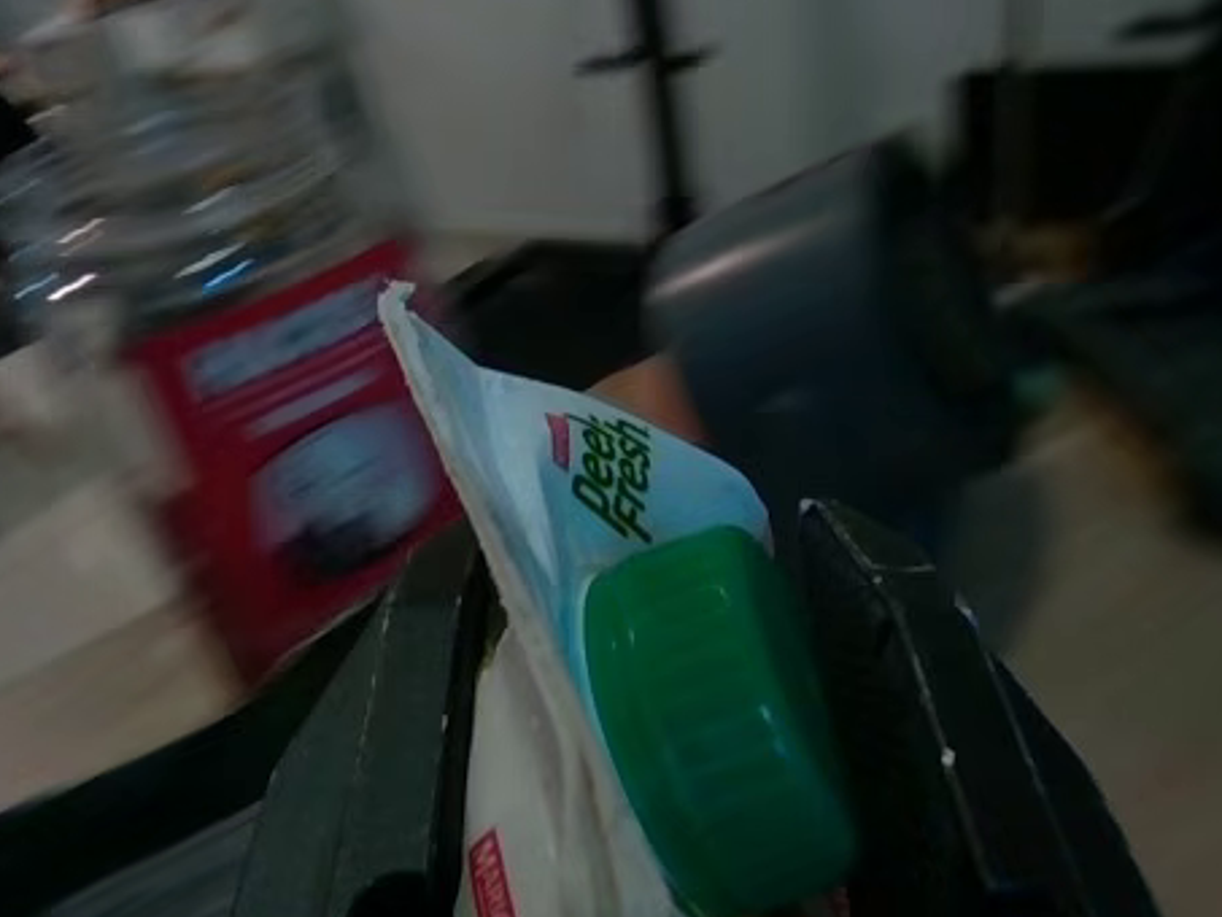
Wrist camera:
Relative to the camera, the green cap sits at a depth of 0.075 m.
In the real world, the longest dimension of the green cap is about 0.027 m.
